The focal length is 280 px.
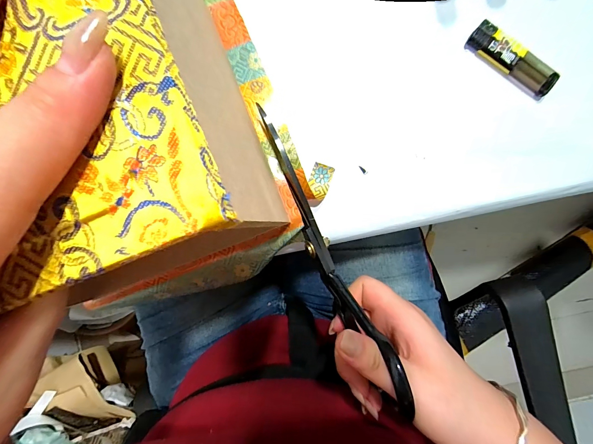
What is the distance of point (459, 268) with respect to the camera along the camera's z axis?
38.63 inches

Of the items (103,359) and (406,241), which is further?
(103,359)

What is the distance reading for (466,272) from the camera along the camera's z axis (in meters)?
0.980

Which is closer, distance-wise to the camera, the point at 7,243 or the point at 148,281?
the point at 7,243

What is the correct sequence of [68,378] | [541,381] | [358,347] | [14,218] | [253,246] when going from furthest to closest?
[68,378], [541,381], [253,246], [358,347], [14,218]

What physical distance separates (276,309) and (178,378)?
0.525 feet

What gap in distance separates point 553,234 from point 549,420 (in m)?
0.830

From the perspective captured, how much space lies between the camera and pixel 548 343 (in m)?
0.374

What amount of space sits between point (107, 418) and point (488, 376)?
103.1cm

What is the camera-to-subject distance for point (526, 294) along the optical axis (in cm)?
38.4

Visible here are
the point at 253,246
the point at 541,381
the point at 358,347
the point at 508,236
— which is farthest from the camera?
the point at 508,236

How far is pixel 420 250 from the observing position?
0.408m

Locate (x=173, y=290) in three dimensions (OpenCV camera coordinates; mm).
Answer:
(-107, 60, 246)

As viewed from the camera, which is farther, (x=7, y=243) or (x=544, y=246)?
(x=544, y=246)

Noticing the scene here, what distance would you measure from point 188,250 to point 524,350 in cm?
44.2

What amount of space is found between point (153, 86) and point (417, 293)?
390 millimetres

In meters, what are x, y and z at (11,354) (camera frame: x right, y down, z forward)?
(-0.089, 0.041, 0.089)

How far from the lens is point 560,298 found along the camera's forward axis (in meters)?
0.952

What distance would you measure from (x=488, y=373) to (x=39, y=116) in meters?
1.143

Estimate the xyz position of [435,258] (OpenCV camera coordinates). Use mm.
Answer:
(489, 127, 1002)

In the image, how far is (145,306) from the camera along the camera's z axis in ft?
1.308

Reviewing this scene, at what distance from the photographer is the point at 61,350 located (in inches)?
31.63

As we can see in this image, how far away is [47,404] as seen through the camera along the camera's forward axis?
56.5 cm
